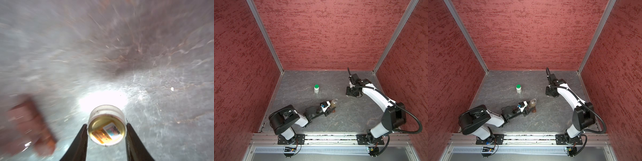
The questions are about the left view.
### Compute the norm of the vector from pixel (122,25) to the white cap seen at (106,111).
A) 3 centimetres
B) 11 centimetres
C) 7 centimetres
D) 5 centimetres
B

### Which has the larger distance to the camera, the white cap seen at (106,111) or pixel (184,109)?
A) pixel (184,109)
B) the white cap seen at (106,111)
A

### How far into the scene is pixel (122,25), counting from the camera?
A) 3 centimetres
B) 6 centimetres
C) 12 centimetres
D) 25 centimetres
C

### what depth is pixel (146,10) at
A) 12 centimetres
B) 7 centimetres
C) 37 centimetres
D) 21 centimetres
A

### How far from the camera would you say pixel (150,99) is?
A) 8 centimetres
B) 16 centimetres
B

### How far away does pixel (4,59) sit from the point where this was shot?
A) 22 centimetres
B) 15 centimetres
B

